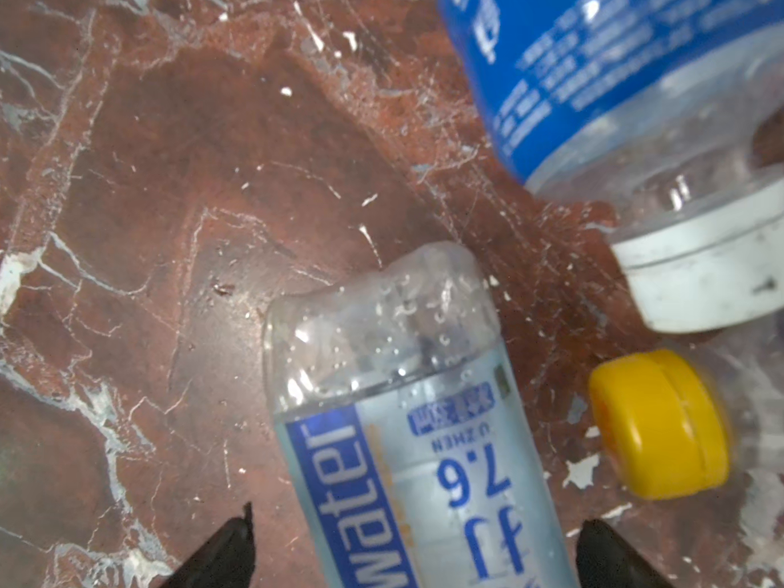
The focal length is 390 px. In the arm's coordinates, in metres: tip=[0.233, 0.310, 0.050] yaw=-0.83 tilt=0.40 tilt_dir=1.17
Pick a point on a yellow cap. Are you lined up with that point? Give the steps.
Yellow cap: pixel (658, 419)
Spot straight below the gripper: (405, 537)
Gap right in the picture: about 0.055 m
Gap up in the picture: about 0.031 m
Picture right, in the arm's axes = (cos(yaw), sin(yaw)) = (cos(-0.83), sin(-0.83)) = (0.675, -0.738)
Picture up, in the arm's axes = (-sin(yaw), cos(yaw)) = (0.738, 0.675)
Move = gap right * picture right + gap up * picture up = 0.055 * (0.675, -0.738) + 0.031 * (0.738, 0.675) = (0.060, -0.020) m
New position = tip + move = (0.233, 0.310) + (0.060, -0.020) = (0.293, 0.290) m
Distance to move = sqrt(0.060^2 + (-0.020)^2) = 0.063 m
Lined up (within 0.02 m)? 0.063 >= 0.02, so no
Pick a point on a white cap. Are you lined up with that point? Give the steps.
White cap: pixel (719, 269)
Spot straight below the gripper: (405, 537)
Gap right in the picture: about 0.060 m
Gap up in the picture: about 0.061 m
Picture right, in the arm's axes = (cos(yaw), sin(yaw)) = (cos(-0.83), sin(-0.83)) = (0.675, -0.738)
Picture up, in the arm's axes = (-sin(yaw), cos(yaw)) = (0.738, 0.675)
Move = gap right * picture right + gap up * picture up = 0.060 * (0.675, -0.738) + 0.061 * (0.738, 0.675) = (0.086, -0.003) m
New position = tip + move = (0.233, 0.310) + (0.086, -0.003) = (0.319, 0.307) m
Distance to move = sqrt(0.086^2 + (-0.003)^2) = 0.086 m
Lined up (within 0.02 m)? 0.086 >= 0.02, so no
